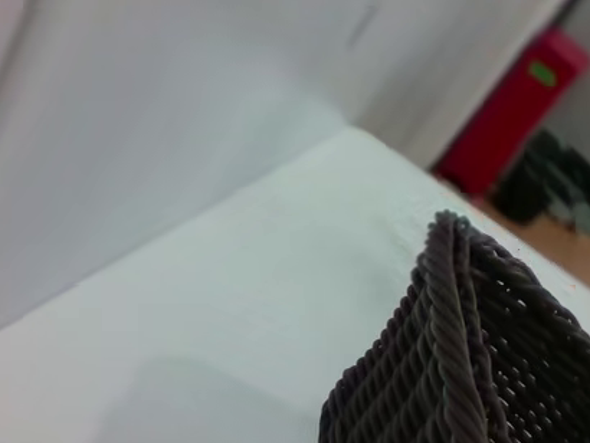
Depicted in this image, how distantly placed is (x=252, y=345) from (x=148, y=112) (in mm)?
169

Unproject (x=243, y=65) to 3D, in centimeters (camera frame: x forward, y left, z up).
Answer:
(46.0, 2.7, 8.1)

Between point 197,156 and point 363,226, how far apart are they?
23.3 cm

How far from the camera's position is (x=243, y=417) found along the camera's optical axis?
45.0 cm

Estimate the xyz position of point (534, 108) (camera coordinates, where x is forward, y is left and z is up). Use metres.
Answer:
(2.896, -0.780, 0.367)

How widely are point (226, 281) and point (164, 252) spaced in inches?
1.66

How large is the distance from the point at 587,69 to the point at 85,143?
9.216 ft

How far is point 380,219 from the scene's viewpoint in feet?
2.371

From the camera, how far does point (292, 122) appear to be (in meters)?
0.639

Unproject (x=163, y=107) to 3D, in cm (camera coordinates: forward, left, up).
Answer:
(40.0, 6.0, 5.2)

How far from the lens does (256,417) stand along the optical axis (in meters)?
0.456

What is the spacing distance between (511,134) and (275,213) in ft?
8.038

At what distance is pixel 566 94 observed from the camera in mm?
2999

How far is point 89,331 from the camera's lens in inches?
17.45

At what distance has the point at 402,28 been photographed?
754 mm

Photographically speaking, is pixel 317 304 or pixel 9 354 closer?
pixel 9 354

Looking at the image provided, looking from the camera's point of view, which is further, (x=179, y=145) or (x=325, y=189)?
(x=325, y=189)

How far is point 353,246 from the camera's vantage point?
66.3cm

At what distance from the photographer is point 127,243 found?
1.619ft

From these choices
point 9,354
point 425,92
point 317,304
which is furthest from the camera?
point 425,92

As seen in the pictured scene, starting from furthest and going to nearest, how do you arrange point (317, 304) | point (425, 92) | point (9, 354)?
point (425, 92) > point (317, 304) > point (9, 354)

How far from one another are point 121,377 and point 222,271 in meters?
0.133

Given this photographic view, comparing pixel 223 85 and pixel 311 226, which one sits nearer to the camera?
pixel 223 85
